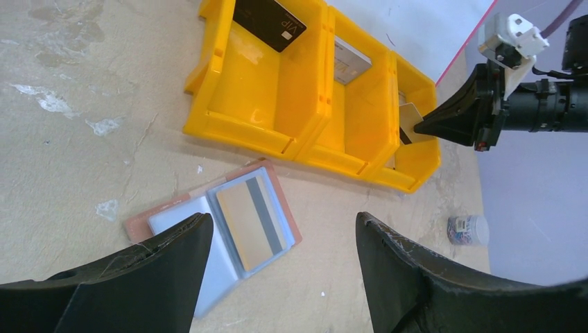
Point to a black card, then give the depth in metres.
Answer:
(270, 24), 0.342 metres

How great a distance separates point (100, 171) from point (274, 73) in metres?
0.22

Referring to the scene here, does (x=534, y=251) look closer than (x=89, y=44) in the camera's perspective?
No

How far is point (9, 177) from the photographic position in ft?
0.68

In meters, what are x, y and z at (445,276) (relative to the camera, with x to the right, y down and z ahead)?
(0.035, 0.026, 0.071)

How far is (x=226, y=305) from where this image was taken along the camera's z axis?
0.941 feet

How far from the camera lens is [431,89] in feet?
1.54

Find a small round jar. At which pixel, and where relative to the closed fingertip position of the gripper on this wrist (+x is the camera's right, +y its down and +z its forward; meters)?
(466, 229), offset (0.324, 0.088, 0.409)

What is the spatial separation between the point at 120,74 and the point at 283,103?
16.5 cm

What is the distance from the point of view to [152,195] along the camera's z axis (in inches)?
10.36

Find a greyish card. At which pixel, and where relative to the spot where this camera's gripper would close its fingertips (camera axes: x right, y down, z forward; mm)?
(350, 61), offset (79, -172, 256)

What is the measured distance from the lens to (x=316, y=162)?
34.7 centimetres

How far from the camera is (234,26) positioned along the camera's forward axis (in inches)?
13.53

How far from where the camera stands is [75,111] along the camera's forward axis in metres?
0.24

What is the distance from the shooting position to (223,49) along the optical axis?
0.784 feet

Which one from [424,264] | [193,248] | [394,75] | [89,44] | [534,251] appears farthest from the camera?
[534,251]

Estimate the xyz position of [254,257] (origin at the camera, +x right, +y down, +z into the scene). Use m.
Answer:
(-0.044, 0.090, 0.304)

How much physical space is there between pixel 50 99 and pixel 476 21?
58.9 centimetres

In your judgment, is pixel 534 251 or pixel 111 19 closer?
pixel 111 19

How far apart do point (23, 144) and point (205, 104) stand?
13.2 centimetres
